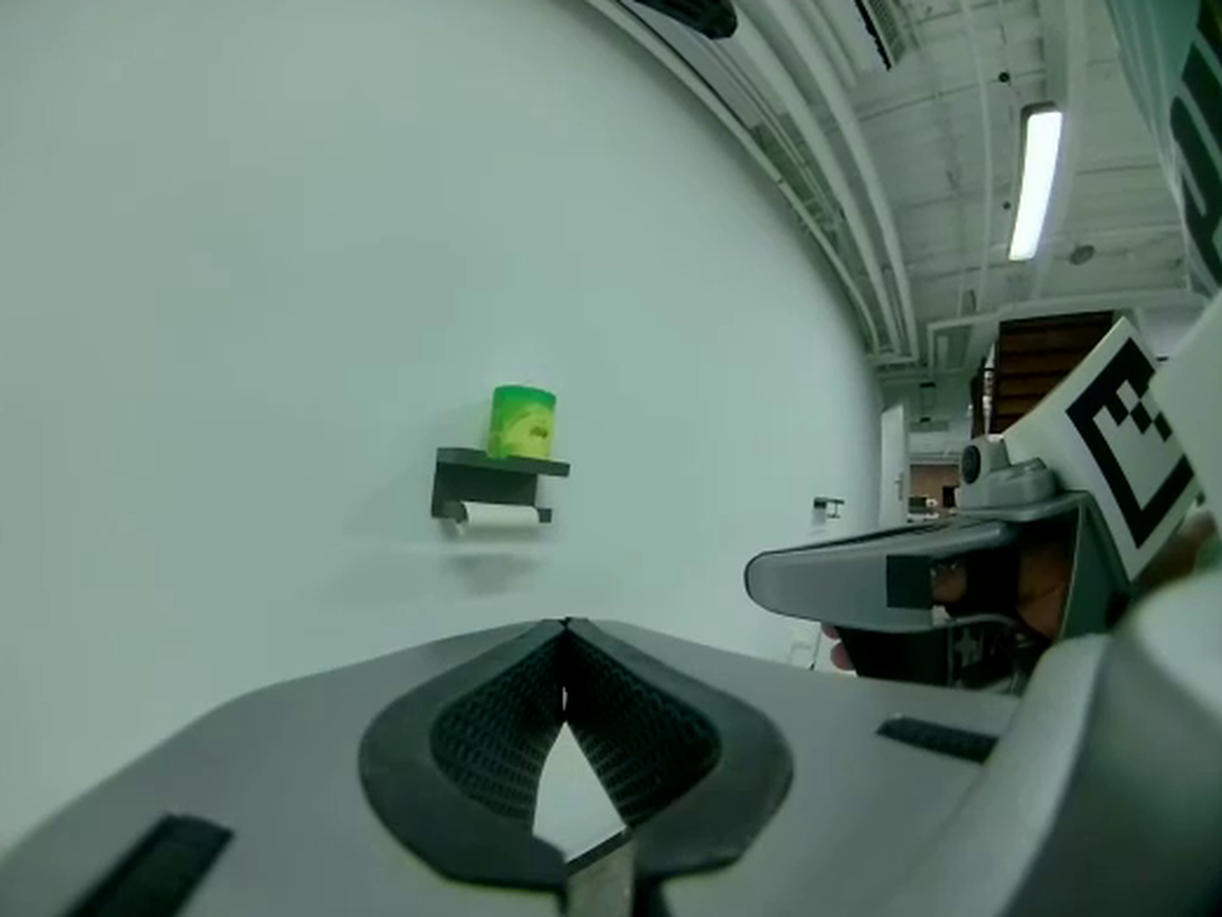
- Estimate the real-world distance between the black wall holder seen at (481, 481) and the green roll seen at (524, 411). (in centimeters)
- 13.4 cm
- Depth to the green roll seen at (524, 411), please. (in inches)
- 18.5 in
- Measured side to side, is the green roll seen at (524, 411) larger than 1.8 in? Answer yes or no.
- yes
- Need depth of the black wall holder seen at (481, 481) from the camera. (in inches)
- 20.5 in
